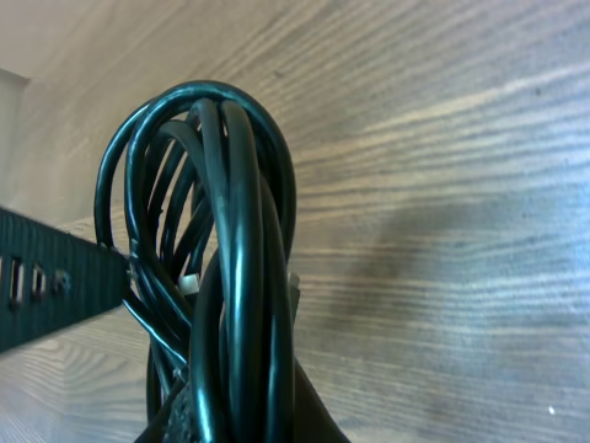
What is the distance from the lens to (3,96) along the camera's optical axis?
87.0 centimetres

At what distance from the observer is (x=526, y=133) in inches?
7.36

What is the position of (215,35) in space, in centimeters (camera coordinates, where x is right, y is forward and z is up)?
(-7.5, 36.9, 17.6)

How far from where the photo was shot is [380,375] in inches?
8.31

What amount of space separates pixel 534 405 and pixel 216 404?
15.6cm

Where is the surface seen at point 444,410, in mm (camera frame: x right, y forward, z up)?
(68, 189, -86)

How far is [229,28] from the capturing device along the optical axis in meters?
0.35

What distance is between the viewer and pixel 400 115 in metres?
0.23

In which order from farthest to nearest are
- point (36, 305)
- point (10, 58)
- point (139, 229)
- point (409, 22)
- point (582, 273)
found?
point (10, 58) > point (409, 22) > point (582, 273) > point (139, 229) > point (36, 305)

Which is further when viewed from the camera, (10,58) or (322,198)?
(10,58)

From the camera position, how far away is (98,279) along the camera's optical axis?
101 mm

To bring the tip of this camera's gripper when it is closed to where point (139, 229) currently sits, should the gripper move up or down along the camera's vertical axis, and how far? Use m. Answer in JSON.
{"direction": "up", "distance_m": 0.032}

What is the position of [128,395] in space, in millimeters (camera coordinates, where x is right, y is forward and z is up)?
(-158, 363, -165)

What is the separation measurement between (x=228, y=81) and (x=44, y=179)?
49.0 centimetres

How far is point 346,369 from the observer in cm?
22.4

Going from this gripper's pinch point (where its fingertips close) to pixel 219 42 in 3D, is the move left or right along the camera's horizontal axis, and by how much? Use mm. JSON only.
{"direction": "left", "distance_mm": 61}

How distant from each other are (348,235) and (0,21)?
81.5 cm

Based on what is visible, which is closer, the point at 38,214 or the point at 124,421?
the point at 124,421

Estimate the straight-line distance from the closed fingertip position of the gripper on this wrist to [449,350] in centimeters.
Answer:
12.9

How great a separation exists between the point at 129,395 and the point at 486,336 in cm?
31.9

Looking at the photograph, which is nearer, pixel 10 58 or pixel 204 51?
pixel 204 51

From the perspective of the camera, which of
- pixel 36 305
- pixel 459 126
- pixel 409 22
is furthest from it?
pixel 409 22

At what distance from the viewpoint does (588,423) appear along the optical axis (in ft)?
0.52

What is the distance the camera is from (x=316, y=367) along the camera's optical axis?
0.776ft

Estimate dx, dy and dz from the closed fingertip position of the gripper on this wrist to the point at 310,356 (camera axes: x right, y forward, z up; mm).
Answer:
(18, 146, -46)

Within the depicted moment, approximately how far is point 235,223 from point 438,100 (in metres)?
0.18

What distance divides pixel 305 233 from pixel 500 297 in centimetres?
11.5
